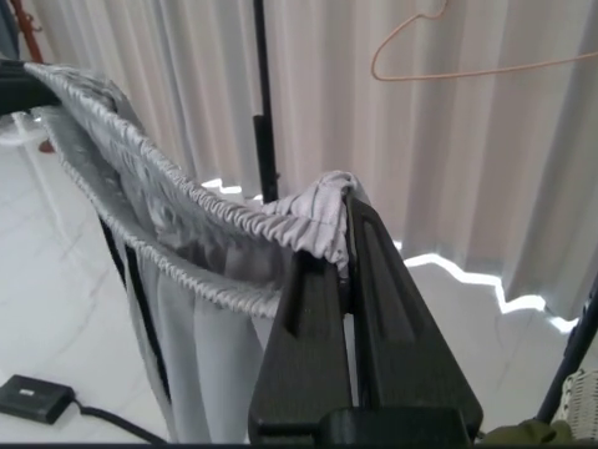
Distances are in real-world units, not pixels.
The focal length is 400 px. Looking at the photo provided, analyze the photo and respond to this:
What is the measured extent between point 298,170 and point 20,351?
1.27m

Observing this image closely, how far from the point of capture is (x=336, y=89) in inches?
60.64

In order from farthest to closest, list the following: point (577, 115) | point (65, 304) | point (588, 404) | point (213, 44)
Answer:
point (213, 44)
point (65, 304)
point (577, 115)
point (588, 404)

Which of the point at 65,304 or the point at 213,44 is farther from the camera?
the point at 213,44

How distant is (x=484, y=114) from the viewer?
1.23 meters

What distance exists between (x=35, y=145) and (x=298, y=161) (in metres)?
2.22

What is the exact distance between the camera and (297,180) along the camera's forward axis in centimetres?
190.2

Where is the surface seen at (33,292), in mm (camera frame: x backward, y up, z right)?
(-1622, -274, -1076)

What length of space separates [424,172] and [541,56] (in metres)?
0.50

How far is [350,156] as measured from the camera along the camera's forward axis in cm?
166.3

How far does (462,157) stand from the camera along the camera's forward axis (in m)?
1.34

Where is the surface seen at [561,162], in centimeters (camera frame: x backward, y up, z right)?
(-113.3, 17.6, 74.6)

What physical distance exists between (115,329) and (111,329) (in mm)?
14

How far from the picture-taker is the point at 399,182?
154.4 cm

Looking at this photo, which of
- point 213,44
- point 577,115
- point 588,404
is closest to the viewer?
point 588,404

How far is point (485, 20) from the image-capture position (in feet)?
3.68

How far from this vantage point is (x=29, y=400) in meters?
1.12

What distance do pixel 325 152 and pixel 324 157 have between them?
0.02 metres

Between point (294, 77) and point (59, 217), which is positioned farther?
point (59, 217)

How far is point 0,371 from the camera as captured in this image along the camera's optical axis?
1321mm

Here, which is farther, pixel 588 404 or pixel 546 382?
pixel 546 382

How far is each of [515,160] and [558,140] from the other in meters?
0.14

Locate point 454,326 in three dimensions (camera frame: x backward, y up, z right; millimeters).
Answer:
(-1322, -335, 510)
